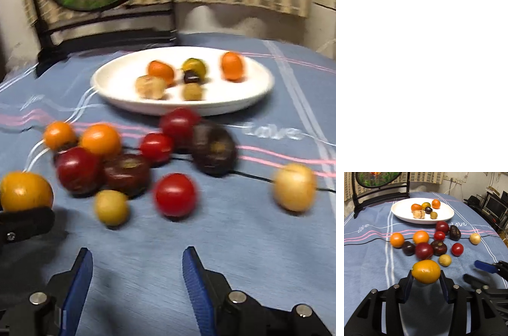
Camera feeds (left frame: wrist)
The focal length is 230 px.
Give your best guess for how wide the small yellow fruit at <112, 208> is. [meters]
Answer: 0.025
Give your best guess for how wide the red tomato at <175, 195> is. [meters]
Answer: 0.032
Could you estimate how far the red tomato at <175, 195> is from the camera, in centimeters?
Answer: 15.8
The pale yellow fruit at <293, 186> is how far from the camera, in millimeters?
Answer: 140
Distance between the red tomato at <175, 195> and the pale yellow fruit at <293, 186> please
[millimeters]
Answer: 88
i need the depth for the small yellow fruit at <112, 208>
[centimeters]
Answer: 16.2
